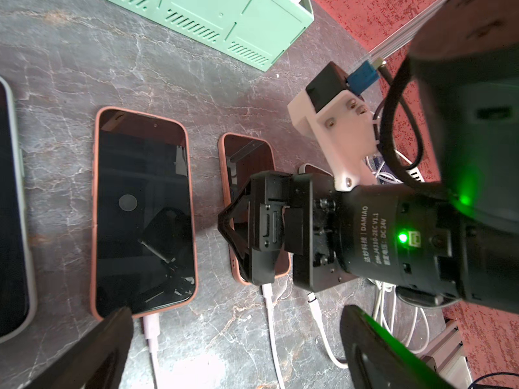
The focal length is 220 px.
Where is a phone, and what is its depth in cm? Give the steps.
Pixel: (144, 264)
Opposite edges: (143, 315), (148, 114)
Span in the image = √((148 − 143)² + (315 − 114)²) = 201 px
True span ≈ 15.0 cm
Distance from the camera = focal length × true span ÷ span in the image = 220 × 15.0 ÷ 201 = 16.4 cm
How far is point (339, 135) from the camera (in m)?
0.163
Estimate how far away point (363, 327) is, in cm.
7.9
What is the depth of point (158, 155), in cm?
18.9
